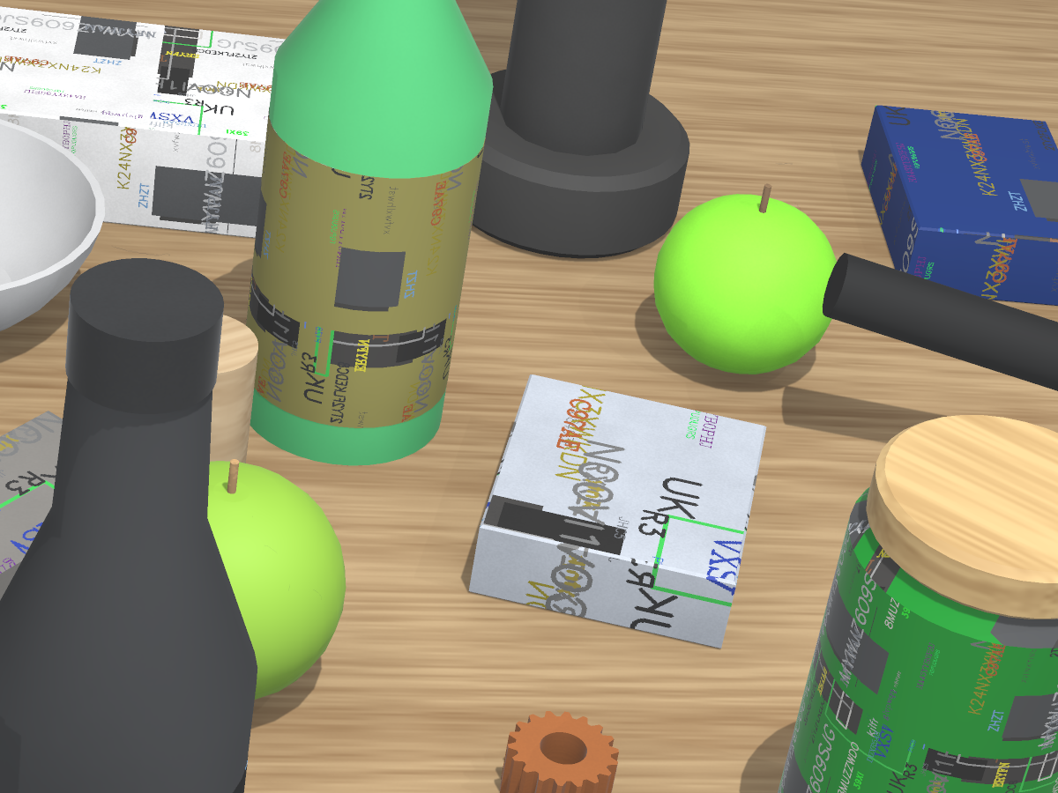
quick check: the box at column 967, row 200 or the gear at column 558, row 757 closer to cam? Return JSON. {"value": "gear"}
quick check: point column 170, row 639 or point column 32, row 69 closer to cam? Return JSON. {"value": "point column 170, row 639"}
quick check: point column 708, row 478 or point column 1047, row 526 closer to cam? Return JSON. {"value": "point column 1047, row 526"}
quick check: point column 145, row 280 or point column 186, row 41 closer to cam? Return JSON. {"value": "point column 145, row 280"}
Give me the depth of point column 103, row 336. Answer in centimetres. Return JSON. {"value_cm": 53.9}
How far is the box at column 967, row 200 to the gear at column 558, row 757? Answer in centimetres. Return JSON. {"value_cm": 35.1}
